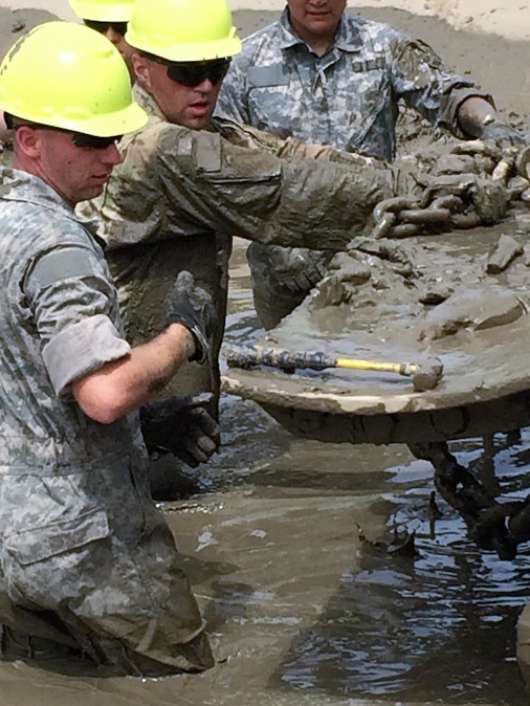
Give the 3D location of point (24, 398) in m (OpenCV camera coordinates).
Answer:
(-0.58, 0.11, 4.93)

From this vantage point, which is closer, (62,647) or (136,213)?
(62,647)

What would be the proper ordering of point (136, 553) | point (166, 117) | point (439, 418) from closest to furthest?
point (439, 418), point (136, 553), point (166, 117)

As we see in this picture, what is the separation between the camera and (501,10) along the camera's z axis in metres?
12.8

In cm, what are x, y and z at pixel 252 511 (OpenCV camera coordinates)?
(-4, 51, 659)

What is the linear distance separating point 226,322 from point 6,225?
374 cm

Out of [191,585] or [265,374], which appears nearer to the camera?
[265,374]

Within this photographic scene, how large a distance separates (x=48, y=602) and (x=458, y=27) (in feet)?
27.6

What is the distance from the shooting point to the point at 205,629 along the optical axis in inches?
212

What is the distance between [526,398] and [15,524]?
1.40 metres

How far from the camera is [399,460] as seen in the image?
7.05m

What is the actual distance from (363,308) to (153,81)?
1.55m

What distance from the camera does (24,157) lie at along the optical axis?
4.95m

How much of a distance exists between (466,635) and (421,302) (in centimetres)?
108

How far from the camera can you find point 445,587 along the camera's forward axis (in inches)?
228

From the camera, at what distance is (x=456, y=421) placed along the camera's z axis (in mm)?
4253

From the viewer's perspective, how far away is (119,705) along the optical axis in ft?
16.5

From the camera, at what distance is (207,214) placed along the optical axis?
6140mm

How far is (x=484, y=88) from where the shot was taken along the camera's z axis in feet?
40.4

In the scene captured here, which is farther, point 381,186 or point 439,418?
point 381,186

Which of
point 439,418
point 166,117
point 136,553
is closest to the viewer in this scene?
point 439,418

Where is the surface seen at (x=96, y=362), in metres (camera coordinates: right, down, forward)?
(-0.38, 0.02, 4.62)

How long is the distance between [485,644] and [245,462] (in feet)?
6.44
